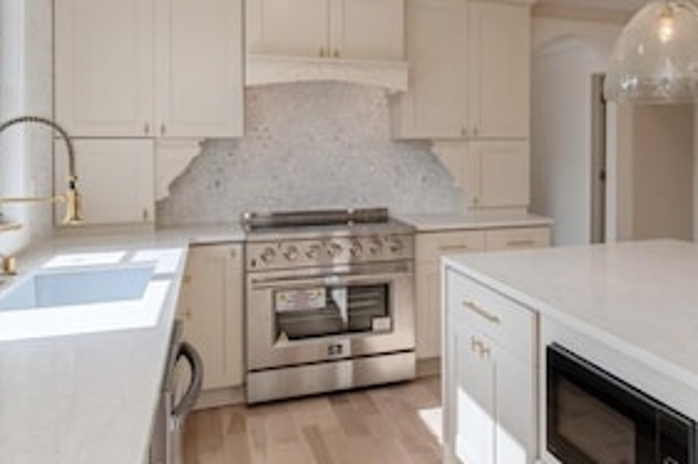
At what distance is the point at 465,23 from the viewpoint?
403 cm

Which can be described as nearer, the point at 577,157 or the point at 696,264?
the point at 696,264

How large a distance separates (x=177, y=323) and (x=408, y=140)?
7.79 ft

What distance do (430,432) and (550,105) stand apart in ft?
13.2

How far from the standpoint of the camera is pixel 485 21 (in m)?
4.05

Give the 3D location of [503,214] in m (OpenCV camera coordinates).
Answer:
(1.02, -0.12, 4.12)

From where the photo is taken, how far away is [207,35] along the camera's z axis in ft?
12.3

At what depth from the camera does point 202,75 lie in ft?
12.4

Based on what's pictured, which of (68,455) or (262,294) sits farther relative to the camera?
(262,294)

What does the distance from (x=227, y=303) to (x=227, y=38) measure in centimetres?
147

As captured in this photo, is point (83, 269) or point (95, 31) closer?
point (83, 269)

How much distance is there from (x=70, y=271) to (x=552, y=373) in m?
1.86

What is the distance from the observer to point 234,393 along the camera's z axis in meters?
3.77

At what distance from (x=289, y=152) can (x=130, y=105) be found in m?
0.92

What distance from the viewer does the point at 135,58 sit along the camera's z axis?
3.70 meters

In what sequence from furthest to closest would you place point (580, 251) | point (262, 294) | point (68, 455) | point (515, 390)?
point (262, 294) > point (580, 251) > point (515, 390) > point (68, 455)

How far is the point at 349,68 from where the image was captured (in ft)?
12.3

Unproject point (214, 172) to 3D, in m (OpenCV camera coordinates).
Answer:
(-0.75, -0.38, 4.10)

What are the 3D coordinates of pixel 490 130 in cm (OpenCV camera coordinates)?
(96, -68, 416)

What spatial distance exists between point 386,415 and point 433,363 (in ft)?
2.04

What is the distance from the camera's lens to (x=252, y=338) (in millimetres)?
3626

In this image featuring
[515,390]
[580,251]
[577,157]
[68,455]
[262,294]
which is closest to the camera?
[68,455]

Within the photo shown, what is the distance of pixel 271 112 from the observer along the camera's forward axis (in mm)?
4112
